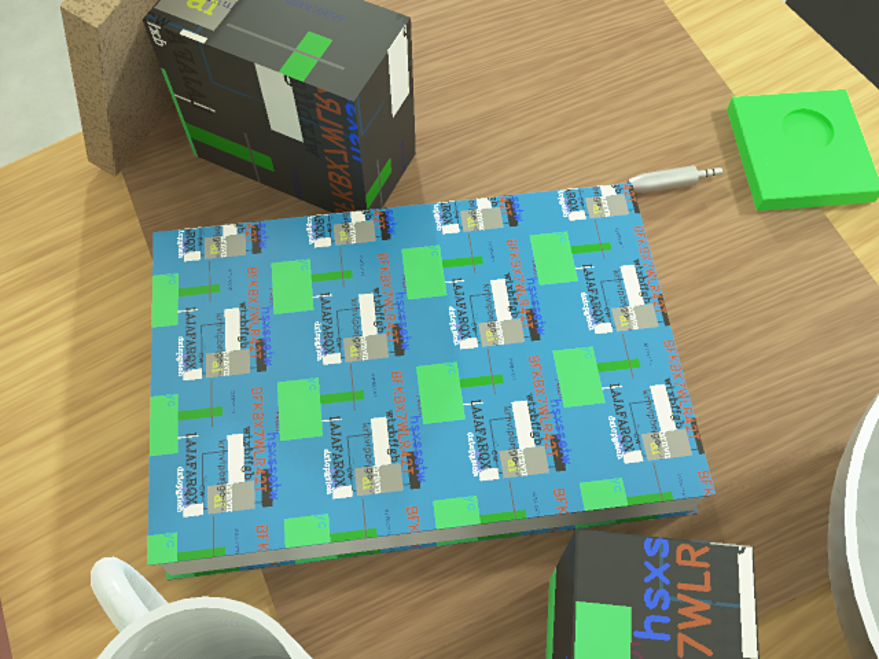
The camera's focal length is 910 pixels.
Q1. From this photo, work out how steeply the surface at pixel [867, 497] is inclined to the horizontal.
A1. approx. 47 deg

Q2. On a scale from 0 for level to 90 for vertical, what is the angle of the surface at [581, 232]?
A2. approx. 0 deg

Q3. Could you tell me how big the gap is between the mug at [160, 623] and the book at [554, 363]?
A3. approx. 0.012 m

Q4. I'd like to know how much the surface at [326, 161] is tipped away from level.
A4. approx. 90 deg

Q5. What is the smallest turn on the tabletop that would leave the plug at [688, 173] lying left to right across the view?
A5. approx. 11 deg

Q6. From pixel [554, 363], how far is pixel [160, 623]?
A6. approx. 0.186 m

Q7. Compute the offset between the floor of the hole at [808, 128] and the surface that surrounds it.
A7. approx. 0.003 m

